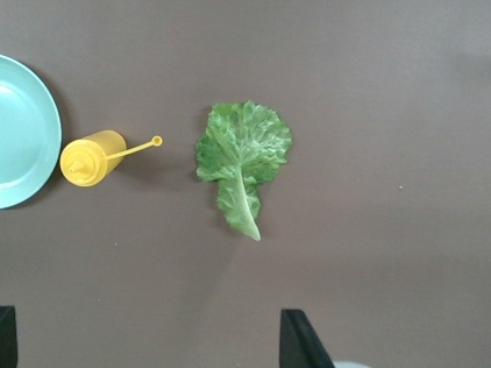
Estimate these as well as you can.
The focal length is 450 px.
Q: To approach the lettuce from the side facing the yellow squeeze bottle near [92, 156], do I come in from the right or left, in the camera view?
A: left
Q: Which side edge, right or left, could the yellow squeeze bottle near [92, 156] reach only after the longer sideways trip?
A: right
